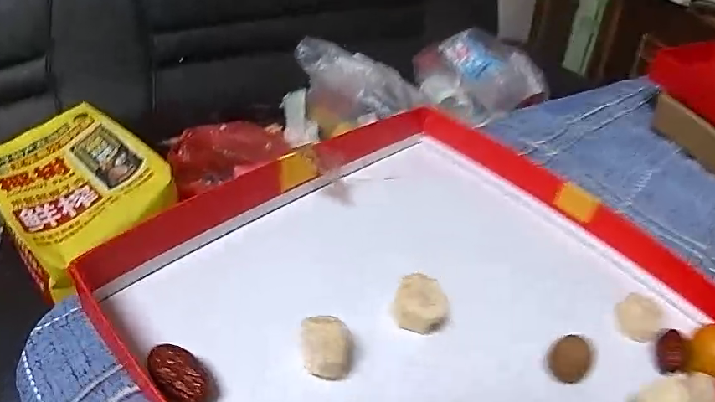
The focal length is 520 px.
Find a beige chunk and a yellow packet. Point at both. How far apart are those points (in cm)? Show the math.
Beige chunk: pixel (326, 342), depth ≈ 20.2 cm
Yellow packet: pixel (75, 180), depth ≈ 66.1 cm
Difference in the image plane ≈ 43.0 cm
Depth difference = 66.1 - 20.2 = 45.9 cm
Distance = √(difference in the image plane² + depth difference²) = √(43.0² + 45.9²) = 62.9 cm
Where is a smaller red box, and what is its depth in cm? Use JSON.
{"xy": [699, 63], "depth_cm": 53.8}
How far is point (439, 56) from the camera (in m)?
0.98
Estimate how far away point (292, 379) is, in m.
0.21
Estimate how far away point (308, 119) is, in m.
0.88
